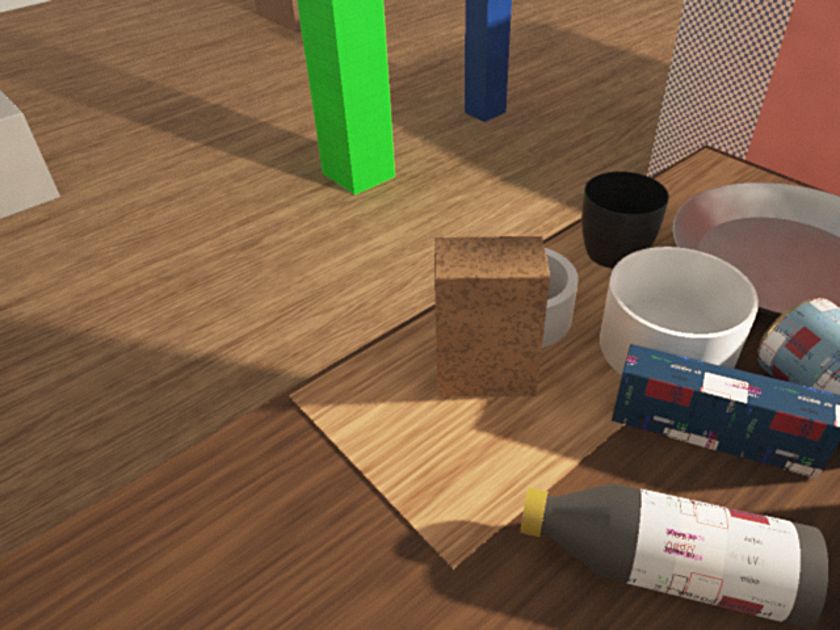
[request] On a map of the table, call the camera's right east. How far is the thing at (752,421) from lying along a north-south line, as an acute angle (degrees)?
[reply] around 65°
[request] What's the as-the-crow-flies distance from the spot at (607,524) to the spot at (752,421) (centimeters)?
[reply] around 15.1 centimetres
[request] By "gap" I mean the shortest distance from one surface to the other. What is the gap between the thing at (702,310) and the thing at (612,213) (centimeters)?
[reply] around 4.3 centimetres
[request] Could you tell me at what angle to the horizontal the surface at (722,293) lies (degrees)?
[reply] around 90°
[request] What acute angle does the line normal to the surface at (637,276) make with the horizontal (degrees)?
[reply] around 0°
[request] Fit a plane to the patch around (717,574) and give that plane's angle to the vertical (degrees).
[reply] around 36°
